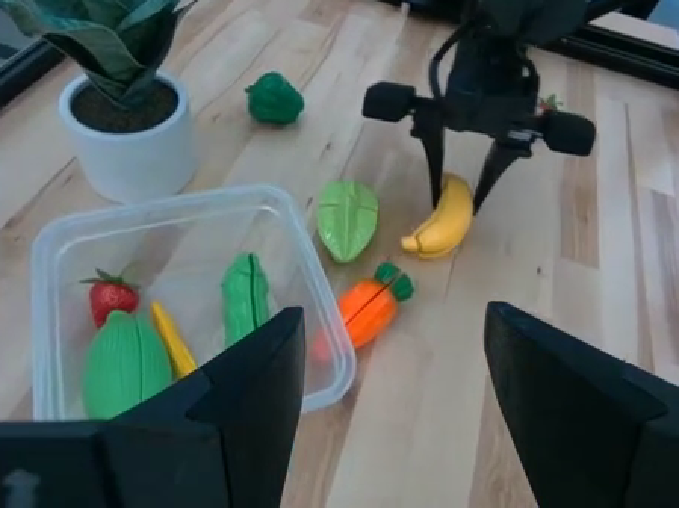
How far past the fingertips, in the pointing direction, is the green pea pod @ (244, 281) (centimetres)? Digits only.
22.3

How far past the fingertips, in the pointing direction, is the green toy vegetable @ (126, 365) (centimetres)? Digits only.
14.9

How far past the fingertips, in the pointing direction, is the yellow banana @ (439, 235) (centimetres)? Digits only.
29.1

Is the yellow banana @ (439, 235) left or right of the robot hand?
right

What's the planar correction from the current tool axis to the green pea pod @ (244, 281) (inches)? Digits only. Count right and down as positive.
-3.4, 3.6

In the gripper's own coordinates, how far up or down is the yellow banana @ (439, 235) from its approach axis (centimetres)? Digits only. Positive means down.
8.0

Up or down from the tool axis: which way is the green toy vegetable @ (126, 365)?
down

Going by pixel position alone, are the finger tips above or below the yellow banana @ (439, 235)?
below

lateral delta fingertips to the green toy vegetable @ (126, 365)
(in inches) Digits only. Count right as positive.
-5.6

